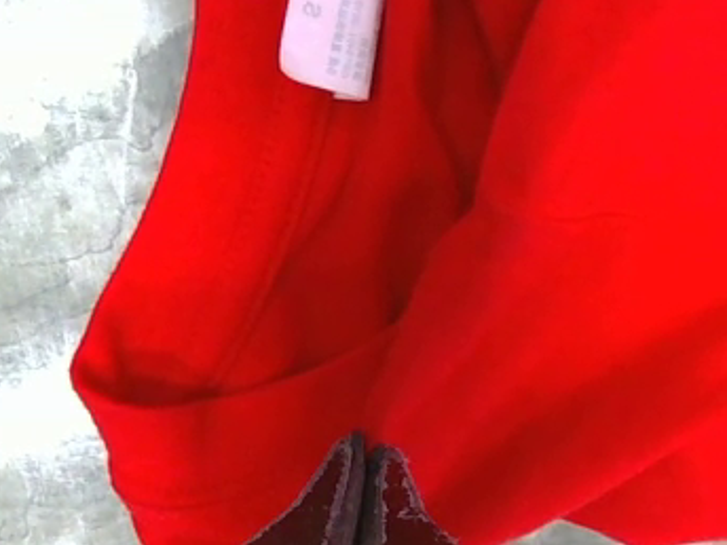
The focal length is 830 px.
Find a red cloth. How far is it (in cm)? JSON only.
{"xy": [687, 241], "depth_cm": 16.9}
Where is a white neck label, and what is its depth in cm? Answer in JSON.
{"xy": [330, 36], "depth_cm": 14.6}
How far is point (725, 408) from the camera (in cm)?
18.2
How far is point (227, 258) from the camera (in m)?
0.16
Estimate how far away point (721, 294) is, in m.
0.17
